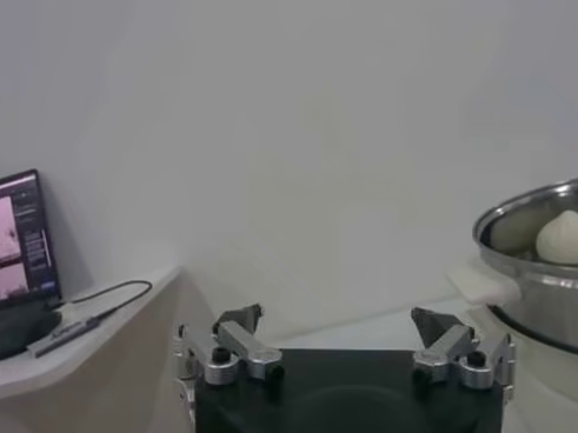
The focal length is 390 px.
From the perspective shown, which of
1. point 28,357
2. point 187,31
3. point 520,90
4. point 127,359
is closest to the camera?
point 28,357

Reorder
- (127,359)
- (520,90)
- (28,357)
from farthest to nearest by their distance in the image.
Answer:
(127,359)
(520,90)
(28,357)

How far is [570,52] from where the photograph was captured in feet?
2.024

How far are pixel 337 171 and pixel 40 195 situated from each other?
1.879ft

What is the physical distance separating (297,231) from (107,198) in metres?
0.378

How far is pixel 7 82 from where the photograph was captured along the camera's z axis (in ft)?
2.563

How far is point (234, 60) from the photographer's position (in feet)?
2.324

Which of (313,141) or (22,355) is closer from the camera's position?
(22,355)

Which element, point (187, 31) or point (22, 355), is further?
point (187, 31)

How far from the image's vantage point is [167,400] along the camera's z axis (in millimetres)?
853

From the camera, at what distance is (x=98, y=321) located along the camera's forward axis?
0.548 metres

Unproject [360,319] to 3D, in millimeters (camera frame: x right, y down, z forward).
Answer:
(141, 200, 742)

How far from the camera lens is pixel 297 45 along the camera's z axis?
68.7 cm

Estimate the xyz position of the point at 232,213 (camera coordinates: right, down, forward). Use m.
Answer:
(-0.106, -0.005, 0.756)

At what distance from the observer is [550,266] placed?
0.285m

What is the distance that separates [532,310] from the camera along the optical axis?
1.019 feet

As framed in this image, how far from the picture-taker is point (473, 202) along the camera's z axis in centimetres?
68.2

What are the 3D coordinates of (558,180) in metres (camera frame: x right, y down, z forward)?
(0.481, -0.064, 0.652)

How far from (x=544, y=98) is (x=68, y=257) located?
950 millimetres

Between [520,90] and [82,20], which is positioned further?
[82,20]

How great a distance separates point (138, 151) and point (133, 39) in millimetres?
200

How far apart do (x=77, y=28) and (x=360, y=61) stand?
0.521 m

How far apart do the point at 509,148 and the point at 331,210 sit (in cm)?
33.5
